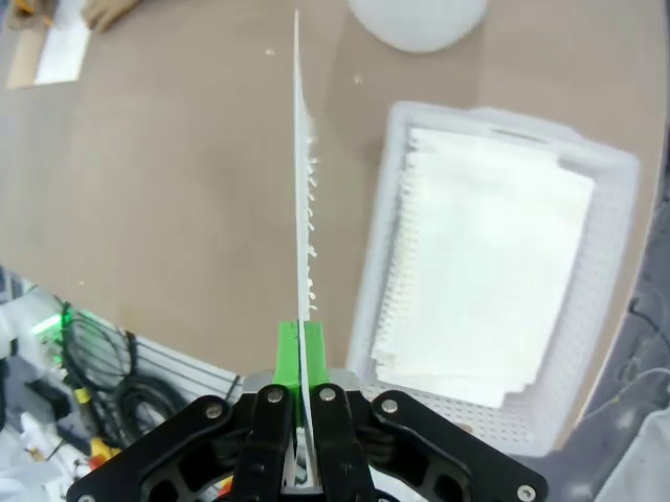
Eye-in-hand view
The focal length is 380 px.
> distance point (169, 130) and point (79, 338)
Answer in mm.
588 mm
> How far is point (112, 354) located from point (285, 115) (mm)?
633 mm
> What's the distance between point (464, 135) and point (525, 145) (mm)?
57 mm
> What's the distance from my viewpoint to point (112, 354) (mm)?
694 mm
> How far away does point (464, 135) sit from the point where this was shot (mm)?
320 mm
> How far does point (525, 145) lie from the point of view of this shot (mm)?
303 mm
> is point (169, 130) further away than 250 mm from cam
yes
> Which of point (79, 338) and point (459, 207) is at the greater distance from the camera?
point (79, 338)
